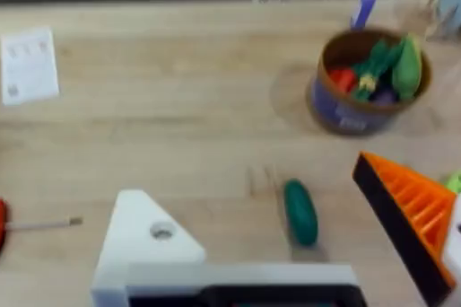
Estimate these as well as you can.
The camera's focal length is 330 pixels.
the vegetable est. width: 0.04 meters
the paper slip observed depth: 0.58 meters
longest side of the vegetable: 0.09 meters
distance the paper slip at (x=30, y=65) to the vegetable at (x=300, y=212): 0.51 meters
